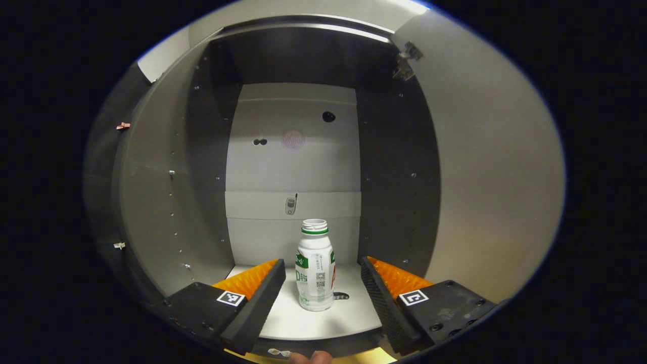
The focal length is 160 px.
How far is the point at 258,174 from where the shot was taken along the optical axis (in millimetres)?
372

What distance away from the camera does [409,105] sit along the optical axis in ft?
0.670

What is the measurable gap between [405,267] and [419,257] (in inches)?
1.65

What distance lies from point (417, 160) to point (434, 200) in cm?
7.2

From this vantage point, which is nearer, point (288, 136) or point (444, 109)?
point (444, 109)

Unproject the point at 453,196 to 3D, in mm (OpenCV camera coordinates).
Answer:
(145, 16, 134)

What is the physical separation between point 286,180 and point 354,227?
0.743ft

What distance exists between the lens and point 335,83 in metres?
0.411

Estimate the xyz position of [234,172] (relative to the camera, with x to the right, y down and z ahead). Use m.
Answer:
(-0.216, -0.030, 0.359)

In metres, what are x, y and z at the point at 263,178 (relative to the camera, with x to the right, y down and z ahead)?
(-0.141, -0.013, 0.374)

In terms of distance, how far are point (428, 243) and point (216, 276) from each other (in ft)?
1.287

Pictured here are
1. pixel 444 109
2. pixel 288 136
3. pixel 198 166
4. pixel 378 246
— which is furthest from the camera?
pixel 288 136

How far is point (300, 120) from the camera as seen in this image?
400 mm

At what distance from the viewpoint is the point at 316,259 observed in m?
0.214

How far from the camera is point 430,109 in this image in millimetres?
158

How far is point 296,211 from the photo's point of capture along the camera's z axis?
15.04 inches

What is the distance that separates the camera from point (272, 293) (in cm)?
9.7

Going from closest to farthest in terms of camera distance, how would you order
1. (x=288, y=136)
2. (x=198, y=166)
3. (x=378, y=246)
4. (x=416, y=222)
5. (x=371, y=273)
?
(x=371, y=273) < (x=416, y=222) < (x=198, y=166) < (x=378, y=246) < (x=288, y=136)

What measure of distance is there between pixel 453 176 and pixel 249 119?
45.0 centimetres

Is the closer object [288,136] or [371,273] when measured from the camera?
[371,273]

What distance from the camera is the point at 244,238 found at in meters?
0.354

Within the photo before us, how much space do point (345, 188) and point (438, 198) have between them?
272 millimetres

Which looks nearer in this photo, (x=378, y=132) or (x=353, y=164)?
(x=378, y=132)
